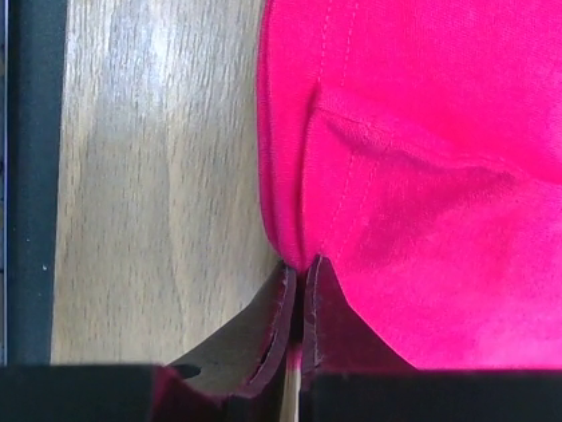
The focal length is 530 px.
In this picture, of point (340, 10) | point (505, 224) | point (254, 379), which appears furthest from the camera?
point (505, 224)

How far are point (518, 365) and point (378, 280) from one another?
62mm

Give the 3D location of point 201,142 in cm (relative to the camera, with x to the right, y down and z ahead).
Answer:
(-2.2, -1.9, 15.2)

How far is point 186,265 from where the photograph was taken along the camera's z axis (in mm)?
168

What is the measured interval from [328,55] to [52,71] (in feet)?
0.247

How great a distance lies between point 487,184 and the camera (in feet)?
0.494

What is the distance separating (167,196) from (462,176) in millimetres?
86

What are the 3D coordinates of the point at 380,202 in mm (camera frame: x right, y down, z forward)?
(29, -2, 154)

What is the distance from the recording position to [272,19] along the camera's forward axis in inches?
5.38

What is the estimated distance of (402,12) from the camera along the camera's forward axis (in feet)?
0.439

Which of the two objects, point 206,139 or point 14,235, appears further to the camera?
point 14,235

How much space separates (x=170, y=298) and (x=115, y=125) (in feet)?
0.188

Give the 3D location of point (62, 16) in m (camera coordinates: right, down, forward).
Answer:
(-0.057, -0.051, 0.141)

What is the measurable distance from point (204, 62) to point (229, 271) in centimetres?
6.4

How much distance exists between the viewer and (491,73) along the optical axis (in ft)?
0.461

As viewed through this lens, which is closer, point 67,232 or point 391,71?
point 391,71

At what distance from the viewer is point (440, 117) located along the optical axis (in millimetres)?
146

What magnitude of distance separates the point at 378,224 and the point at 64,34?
10.1cm

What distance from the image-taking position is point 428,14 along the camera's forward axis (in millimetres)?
134

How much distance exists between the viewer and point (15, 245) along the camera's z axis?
0.571 feet

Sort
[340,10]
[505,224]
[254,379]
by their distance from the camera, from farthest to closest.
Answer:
[505,224] → [340,10] → [254,379]

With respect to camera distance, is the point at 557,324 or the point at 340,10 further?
the point at 557,324

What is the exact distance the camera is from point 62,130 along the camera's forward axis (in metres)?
0.152
